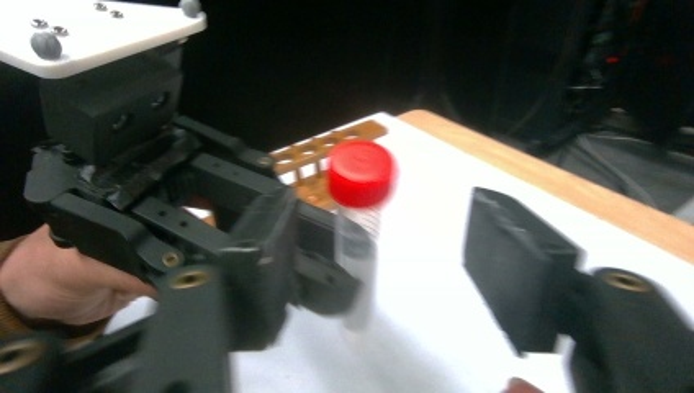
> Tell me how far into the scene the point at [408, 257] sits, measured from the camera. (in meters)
0.381 meters
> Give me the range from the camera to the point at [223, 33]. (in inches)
42.1 inches
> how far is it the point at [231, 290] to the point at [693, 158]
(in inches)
84.9 inches
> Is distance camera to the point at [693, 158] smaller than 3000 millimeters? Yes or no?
yes
